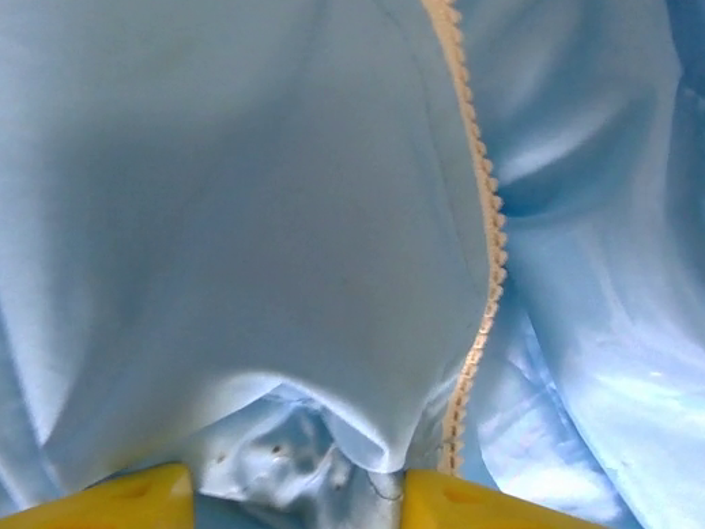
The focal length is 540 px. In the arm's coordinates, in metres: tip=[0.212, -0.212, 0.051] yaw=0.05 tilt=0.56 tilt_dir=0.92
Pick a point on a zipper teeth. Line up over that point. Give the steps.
Zipper teeth: pixel (445, 22)
Spot straight below the gripper: (293, 490)
Gap right in the picture ≈ 0.023 m
Gap up in the picture ≈ 0.081 m
Picture right, in the arm's axes = (cos(yaw), sin(yaw)) = (cos(0.05), sin(0.05)) = (0.999, 0.050)
Picture up, in the arm's axes = (-sin(yaw), cos(yaw)) = (-0.050, 0.999)
Move = gap right × picture right + gap up × picture up = 0.023 × (0.999, 0.050) + 0.081 × (-0.050, 0.999) = (0.019, 0.082) m
New position = tip + move = (0.212, -0.212) + (0.019, 0.082) = (0.231, -0.130) m
Distance to move = √(0.019² + 0.082²) = 0.084 m
Already lined up (within 0.02 m)? 0.084 ≥ 0.02, so no
